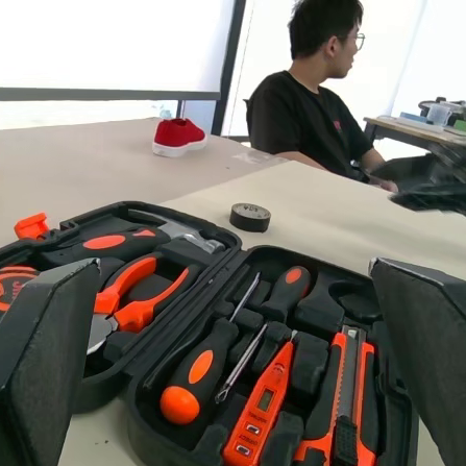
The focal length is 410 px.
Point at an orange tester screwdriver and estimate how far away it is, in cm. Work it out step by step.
Position in the image: (243, 448)
Edge pixels: (250, 394), (279, 409)
Size in pixels = √((279 − 250)² + (409 − 394)²) = 33 px
Physical size ≈ 1.7 cm
Depth = focal length × physical size ÷ size in pixels = 410 × 1.7 ÷ 33 = 21.1 cm
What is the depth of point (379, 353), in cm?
27.6
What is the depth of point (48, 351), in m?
0.07
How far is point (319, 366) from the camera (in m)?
0.25
